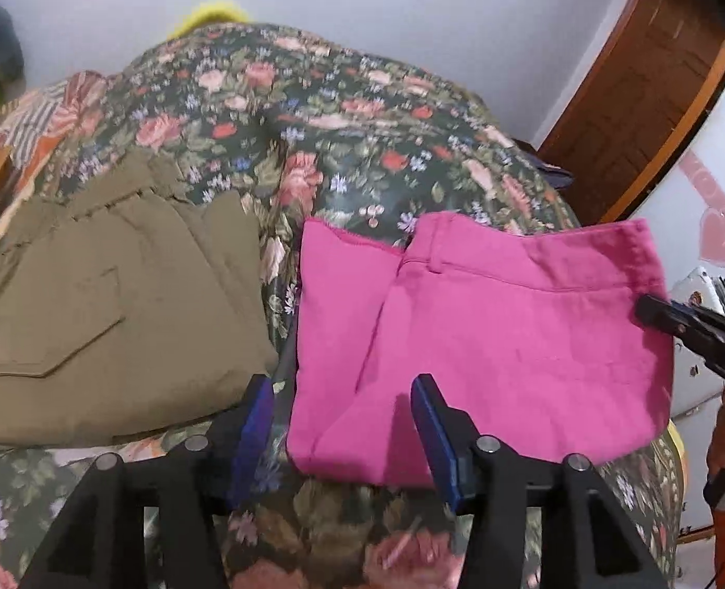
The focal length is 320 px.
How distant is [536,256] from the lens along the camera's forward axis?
20.3 cm

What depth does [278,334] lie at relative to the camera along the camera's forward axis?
0.598ft

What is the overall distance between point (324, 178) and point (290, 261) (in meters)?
0.075

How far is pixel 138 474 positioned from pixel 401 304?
148 mm

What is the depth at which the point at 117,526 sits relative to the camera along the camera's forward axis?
0.038m

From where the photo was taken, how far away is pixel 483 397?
14.2 cm

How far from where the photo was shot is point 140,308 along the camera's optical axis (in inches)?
5.65

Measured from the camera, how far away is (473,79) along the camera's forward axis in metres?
1.424

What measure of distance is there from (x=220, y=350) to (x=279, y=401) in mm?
41

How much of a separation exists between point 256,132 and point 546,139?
2300mm

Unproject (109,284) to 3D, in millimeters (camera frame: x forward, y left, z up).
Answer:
(141, 143, 7)

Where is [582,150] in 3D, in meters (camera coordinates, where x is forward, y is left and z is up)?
(1.576, -1.455, 0.940)

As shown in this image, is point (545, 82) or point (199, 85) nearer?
point (199, 85)

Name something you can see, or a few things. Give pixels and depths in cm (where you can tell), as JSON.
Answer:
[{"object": "pink pants", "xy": [498, 341], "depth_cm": 16.5}, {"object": "dark green floral bedspread", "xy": [321, 121]}]

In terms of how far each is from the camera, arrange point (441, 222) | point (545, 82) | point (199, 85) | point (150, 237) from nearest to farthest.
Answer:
point (150, 237), point (441, 222), point (199, 85), point (545, 82)

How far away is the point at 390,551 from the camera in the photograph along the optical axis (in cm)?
10.5

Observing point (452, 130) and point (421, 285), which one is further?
point (452, 130)

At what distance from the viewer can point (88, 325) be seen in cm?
12.5
